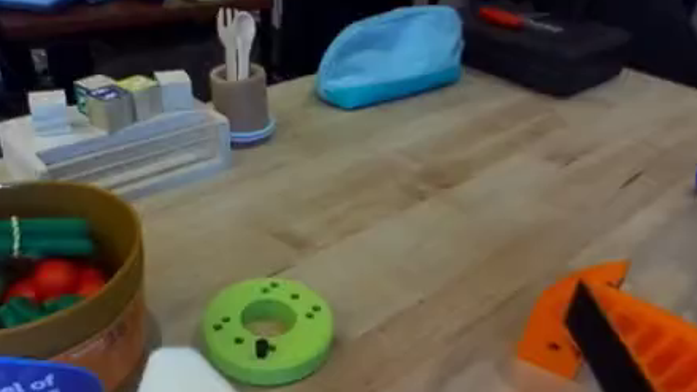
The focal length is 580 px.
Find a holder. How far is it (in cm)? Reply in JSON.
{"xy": [240, 96], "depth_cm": 59.2}
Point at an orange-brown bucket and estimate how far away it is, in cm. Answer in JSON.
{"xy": [27, 376], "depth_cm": 28.0}
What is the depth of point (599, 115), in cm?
72.5
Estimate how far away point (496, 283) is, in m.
0.455
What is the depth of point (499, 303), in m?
0.437
